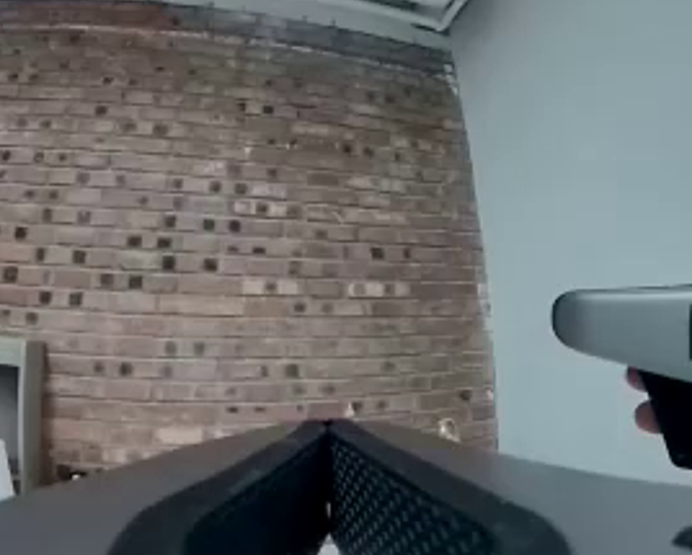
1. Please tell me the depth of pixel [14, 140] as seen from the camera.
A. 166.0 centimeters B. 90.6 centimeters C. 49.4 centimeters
B
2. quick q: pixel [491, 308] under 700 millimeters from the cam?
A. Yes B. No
B
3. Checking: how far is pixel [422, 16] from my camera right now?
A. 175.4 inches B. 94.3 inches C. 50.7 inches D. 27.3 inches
C
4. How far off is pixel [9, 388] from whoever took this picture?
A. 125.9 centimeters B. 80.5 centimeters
B
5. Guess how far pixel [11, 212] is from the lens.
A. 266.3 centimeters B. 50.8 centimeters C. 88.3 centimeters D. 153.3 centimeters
C
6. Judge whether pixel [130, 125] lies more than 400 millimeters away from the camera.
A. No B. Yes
B
